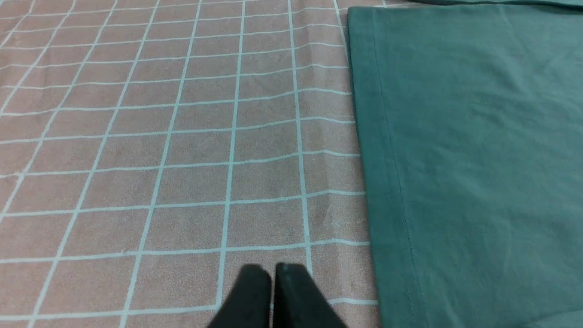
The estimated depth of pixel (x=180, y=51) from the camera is 19.5 inches.
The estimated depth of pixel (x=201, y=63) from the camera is 18.7 inches.
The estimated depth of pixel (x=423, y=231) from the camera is 11.9 inches.
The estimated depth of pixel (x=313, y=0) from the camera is 22.4 inches.
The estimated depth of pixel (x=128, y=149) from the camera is 14.9 inches.
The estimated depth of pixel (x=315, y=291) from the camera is 3.9 inches.
